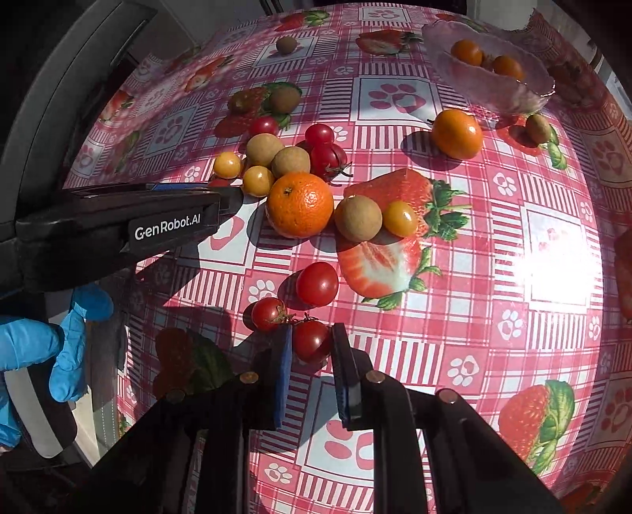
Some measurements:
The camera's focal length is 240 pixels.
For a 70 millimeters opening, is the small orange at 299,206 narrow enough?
Yep.
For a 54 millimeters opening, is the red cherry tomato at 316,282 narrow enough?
Yep.
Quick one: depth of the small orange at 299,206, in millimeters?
About 121 millimeters.
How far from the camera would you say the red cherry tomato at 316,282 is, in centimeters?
About 12.4 centimeters.
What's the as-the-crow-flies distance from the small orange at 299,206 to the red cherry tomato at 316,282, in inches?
About 1.6 inches.
